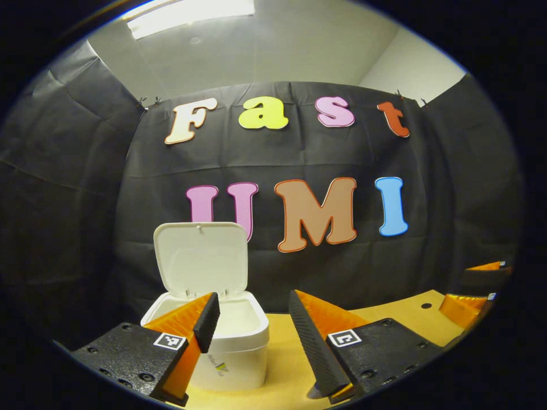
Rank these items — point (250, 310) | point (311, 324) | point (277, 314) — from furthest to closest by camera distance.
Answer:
point (277, 314)
point (250, 310)
point (311, 324)

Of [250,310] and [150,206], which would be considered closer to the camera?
[250,310]

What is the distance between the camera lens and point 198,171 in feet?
2.32

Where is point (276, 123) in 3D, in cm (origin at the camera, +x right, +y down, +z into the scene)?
(2.3, -41.0, 72.9)

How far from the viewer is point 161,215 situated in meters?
0.68

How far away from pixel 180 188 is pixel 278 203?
432mm

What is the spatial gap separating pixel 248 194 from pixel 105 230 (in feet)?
2.31

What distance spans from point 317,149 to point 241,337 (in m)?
0.73

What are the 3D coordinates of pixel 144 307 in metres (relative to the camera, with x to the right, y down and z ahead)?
(-0.614, 0.579, 0.573)

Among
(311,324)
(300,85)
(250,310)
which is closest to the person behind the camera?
(311,324)

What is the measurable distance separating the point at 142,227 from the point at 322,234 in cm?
77.4

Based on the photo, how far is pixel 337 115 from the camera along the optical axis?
702 millimetres

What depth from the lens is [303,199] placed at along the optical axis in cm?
65.9

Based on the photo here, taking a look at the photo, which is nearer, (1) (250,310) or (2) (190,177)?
(1) (250,310)

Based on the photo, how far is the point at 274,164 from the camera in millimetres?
693

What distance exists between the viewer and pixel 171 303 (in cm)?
29.3

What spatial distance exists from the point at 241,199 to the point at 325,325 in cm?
62.7

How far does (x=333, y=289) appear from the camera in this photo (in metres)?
0.63

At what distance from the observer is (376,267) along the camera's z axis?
0.61 m

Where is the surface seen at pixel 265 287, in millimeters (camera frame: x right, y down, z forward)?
(-23, 378, 653)

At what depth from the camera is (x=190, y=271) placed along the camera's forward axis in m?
0.32

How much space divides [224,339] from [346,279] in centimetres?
58.2
